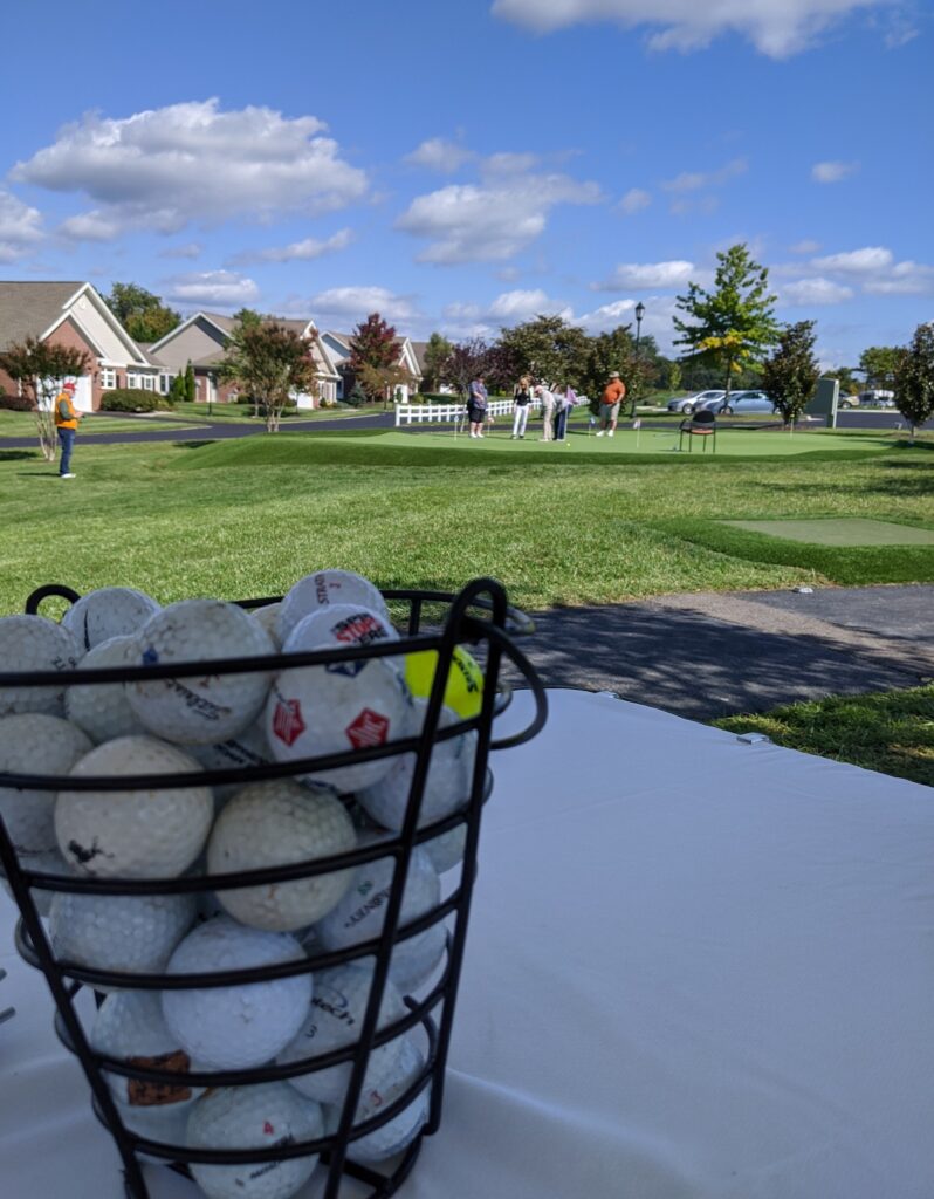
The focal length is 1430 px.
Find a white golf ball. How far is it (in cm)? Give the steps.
Position in the image: (241, 1005)
Endpoints: (229, 1068), (241, 925)
Size in pixels = sqrt((241 - 229)^2 + (1068 - 925)^2) = 144 px
Real size ≈ 4.5 cm
Distance = focal length * real size / size in pixels = 1430 * 4.5 / 144 = 44.7 cm
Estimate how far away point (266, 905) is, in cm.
44.1
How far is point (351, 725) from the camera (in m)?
0.440
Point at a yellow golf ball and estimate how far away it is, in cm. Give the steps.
Position in the image: (455, 679)
Endpoints: (405, 659), (482, 696)
Size in pixels = sqrt((482 - 405)^2 + (696 - 659)^2) = 85 px
Real size ≈ 2.6 cm
Distance = focal length * real size / size in pixels = 1430 * 2.6 / 85 = 43.7 cm
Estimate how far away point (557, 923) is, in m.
0.459
